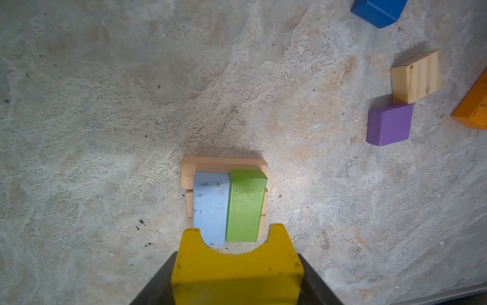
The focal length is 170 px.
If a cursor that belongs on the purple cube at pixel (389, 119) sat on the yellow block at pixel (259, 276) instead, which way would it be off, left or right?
left

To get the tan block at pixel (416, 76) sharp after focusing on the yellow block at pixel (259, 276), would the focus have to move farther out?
yes

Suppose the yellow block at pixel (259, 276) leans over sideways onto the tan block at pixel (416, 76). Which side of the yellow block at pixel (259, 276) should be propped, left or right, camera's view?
right

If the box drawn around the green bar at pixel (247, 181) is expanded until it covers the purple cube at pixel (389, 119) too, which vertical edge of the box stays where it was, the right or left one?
left

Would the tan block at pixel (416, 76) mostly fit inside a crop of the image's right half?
yes

